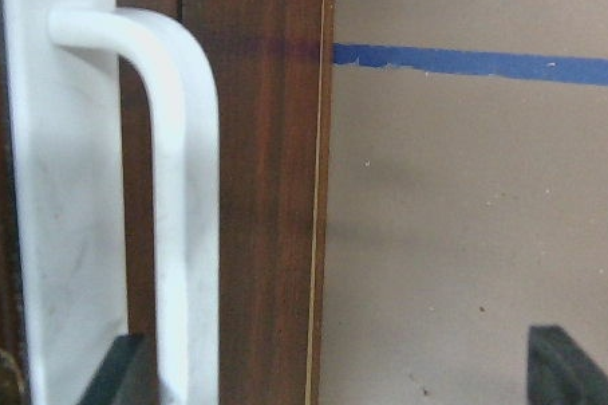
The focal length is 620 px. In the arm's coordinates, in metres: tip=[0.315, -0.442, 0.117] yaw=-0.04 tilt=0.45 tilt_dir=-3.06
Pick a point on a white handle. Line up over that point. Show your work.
White handle: pixel (184, 195)
Spot straight below the gripper: (437, 215)
Offset right in the picture ≈ -0.012 m
Offset up in the picture ≈ 0.051 m
Picture right, in the arm's axes = (cos(yaw), sin(yaw)) = (cos(-0.04), sin(-0.04)) = (0.999, -0.040)
Picture up, in the arm's axes = (-sin(yaw), cos(yaw)) = (0.040, 0.999)
Move = offset right × picture right + offset up × picture up = -0.012 × (0.999, -0.040) + 0.051 × (0.040, 0.999) = (-0.010, 0.051) m
Goal = tip + move = (0.315, -0.442) + (-0.010, 0.051) = (0.305, -0.391) m
Distance to move = √((-0.010)² + 0.051²) = 0.052 m
Lined up already (within 0.02 m)? 0.052 ≥ 0.02, so no
